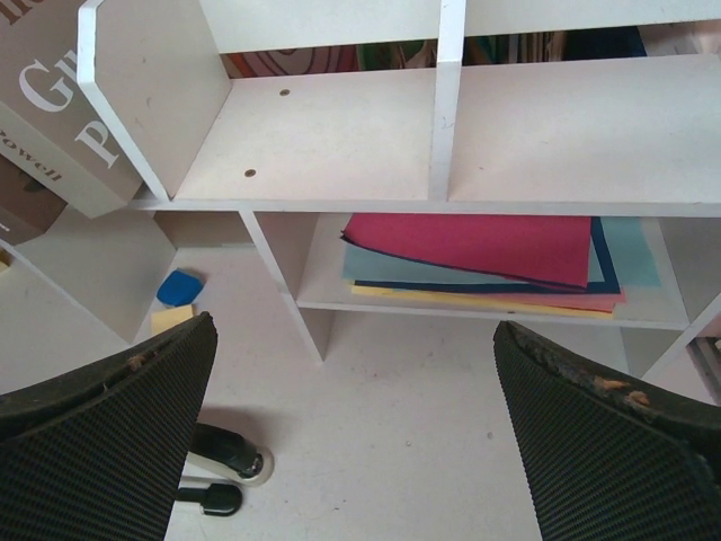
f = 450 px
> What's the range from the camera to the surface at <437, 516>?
0.389 m
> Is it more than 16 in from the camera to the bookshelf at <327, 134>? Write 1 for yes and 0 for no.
0
